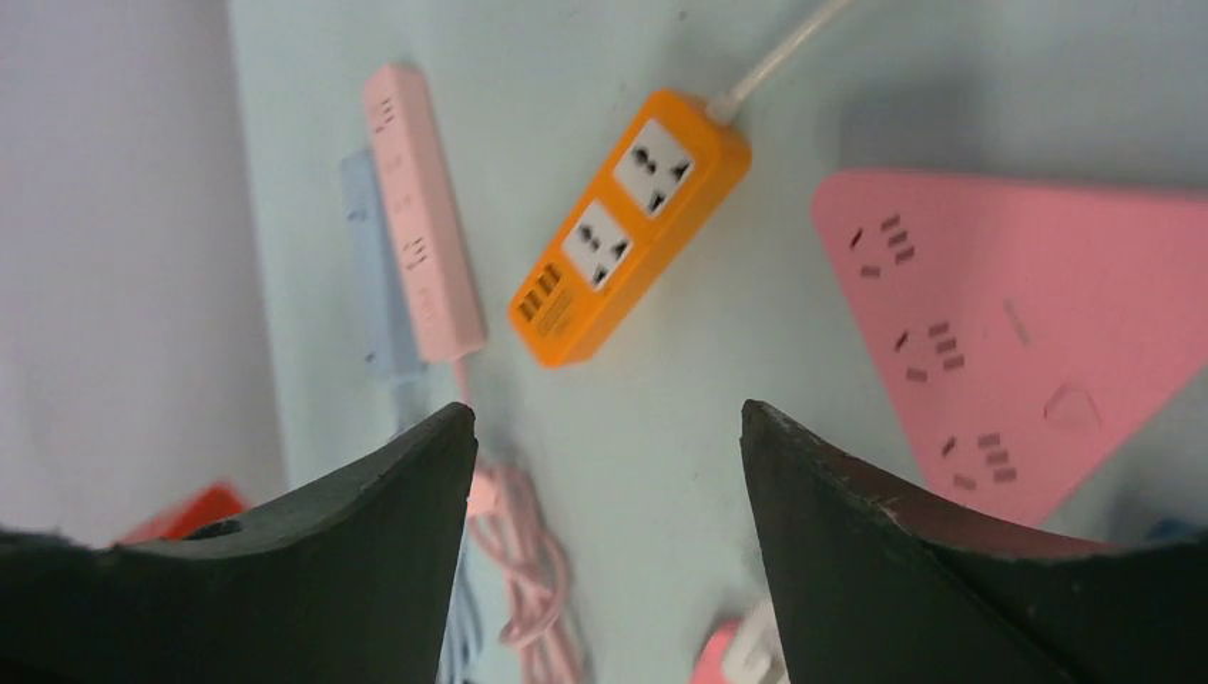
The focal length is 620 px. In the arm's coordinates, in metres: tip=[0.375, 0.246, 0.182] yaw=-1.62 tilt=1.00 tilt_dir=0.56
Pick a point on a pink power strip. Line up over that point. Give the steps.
Pink power strip: at (416, 193)
Spot straight below the gripper: (849, 351)
Error right in the picture ≈ -0.273 m
Error up in the picture ≈ 0.086 m
Picture right, in the arm's axes = (cos(yaw), sin(yaw)) = (cos(-1.62), sin(-1.62)) = (-0.049, -0.999)
Picture up, in the arm's axes = (-sin(yaw), cos(yaw)) = (0.999, -0.049)
Move = error right × picture right + error up × picture up = -0.273 × (-0.049, -0.999) + 0.086 × (0.999, -0.049) = (0.099, 0.269) m
Target = tip + move = (0.375, 0.246) + (0.099, 0.269) = (0.474, 0.515) m
Distance to move = √(0.099² + 0.269²) = 0.287 m
Lined up already (within 0.02 m)? 0.287 ≥ 0.02, so no
